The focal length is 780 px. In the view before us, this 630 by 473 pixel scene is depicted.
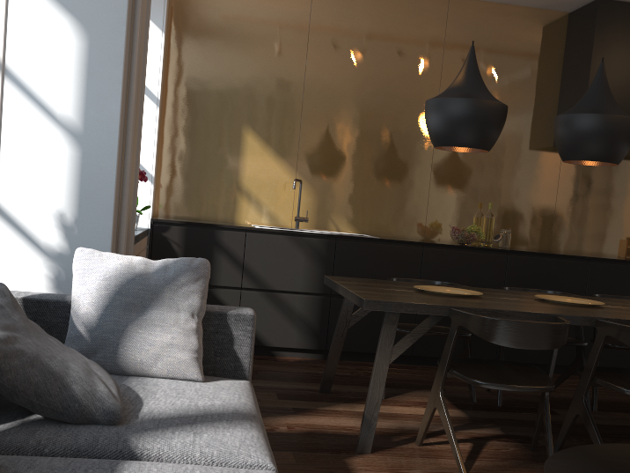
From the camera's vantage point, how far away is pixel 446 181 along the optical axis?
625 cm

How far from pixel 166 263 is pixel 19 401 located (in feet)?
3.02

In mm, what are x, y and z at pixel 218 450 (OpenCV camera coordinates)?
(-242, 538, 1928)

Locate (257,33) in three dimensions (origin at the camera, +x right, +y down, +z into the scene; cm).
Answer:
(-44, -153, 598)

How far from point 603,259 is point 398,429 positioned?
105 inches

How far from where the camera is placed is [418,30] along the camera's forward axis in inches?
242

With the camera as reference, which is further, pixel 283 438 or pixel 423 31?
pixel 423 31

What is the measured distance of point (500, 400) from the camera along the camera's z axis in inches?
179

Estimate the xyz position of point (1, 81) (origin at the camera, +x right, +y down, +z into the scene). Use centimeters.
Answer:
(-121, -59, 302)

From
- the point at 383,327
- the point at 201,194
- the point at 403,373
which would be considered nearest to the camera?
the point at 383,327

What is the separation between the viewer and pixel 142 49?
3890 millimetres

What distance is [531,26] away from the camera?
248 inches

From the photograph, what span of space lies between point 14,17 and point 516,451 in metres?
2.86

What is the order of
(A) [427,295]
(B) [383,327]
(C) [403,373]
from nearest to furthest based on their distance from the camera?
1. (B) [383,327]
2. (A) [427,295]
3. (C) [403,373]

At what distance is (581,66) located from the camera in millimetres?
6028

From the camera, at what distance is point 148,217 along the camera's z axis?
5449 millimetres

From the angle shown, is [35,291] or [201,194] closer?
[35,291]

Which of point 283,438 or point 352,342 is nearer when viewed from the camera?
point 283,438

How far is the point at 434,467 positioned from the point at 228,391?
119cm

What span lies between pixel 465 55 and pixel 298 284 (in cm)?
232

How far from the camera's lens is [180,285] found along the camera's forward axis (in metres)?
2.67

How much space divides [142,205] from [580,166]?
11.6 ft

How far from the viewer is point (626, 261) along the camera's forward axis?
18.9 ft
